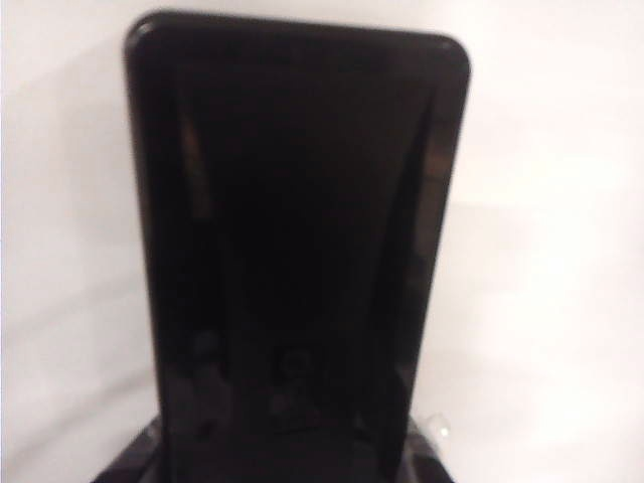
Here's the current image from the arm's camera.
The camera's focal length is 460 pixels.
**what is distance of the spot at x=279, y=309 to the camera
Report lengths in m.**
Roughly 0.074 meters from the viewpoint.

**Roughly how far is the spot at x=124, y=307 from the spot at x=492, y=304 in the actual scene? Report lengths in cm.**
approx 9.6 centimeters

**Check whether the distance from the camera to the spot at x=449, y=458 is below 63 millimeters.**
no

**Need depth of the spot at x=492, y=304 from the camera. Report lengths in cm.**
About 12.9 centimeters.

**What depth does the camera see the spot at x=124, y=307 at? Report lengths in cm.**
It's 10.6 centimeters away.

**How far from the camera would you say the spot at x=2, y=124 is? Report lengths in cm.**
8.7 centimeters from the camera.

